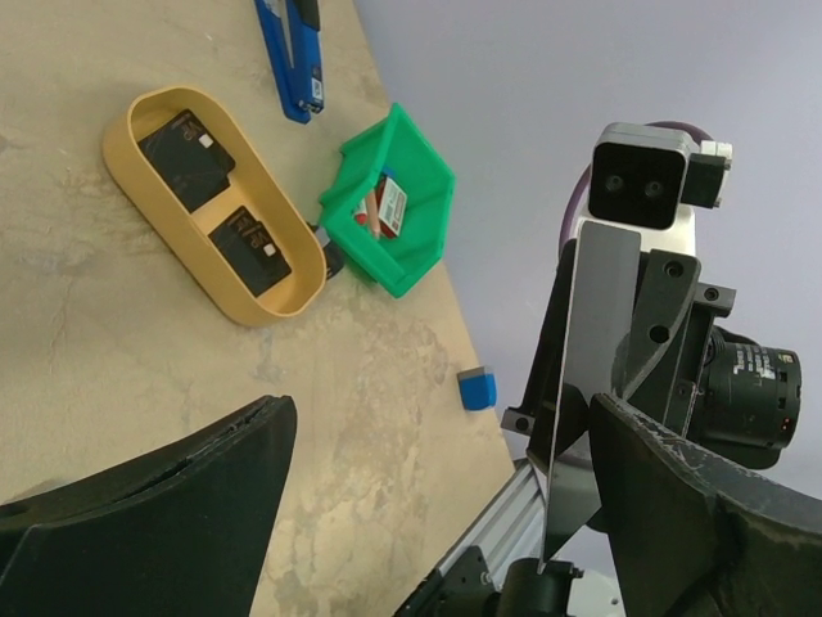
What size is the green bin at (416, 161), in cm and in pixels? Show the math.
Physical size ≈ 17.5 cm
Edge pixels: (344, 145), (437, 262)
Size in the image = √((437 − 344)² + (262 − 145)²) = 149 px
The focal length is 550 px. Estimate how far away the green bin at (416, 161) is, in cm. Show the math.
Depth = focal length × physical size ÷ size in the image = 550 × 17.5 ÷ 149 = 64.6 cm
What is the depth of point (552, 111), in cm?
68.9
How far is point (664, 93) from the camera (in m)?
0.63
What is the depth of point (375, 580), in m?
0.49
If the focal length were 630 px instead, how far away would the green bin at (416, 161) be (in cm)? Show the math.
Depth = focal length × physical size ÷ size in the image = 630 × 17.5 ÷ 149 = 74.0 cm
